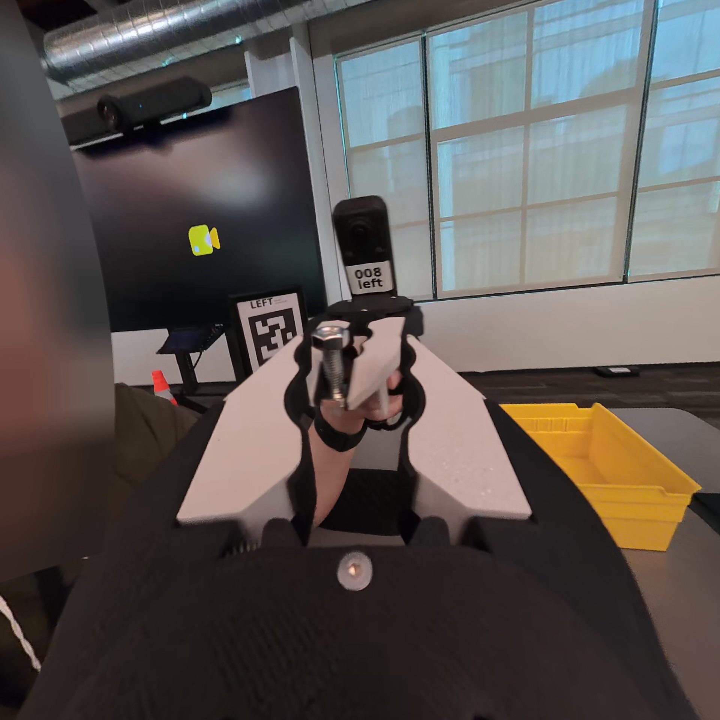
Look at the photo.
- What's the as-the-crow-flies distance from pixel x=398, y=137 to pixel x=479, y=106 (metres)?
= 0.65
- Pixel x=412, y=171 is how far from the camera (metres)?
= 2.63
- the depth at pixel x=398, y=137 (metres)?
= 2.58
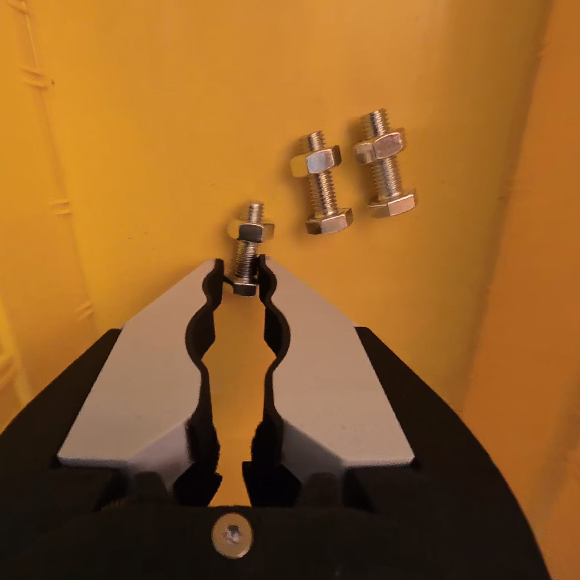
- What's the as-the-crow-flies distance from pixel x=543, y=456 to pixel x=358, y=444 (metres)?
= 0.12
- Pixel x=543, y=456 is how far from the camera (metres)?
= 0.15
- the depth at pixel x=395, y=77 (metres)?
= 0.14
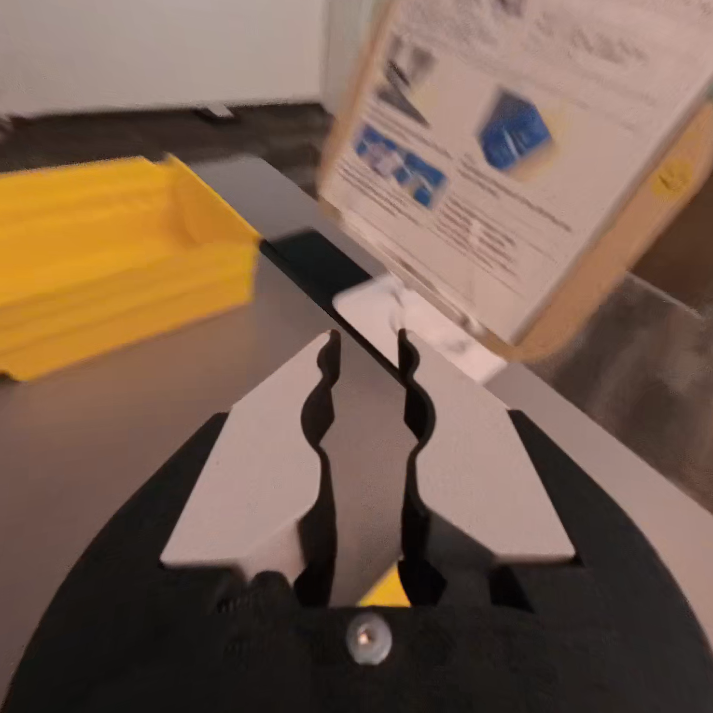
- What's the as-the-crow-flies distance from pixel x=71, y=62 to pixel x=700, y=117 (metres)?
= 3.04
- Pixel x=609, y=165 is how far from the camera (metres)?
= 0.29
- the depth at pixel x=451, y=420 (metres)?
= 0.09
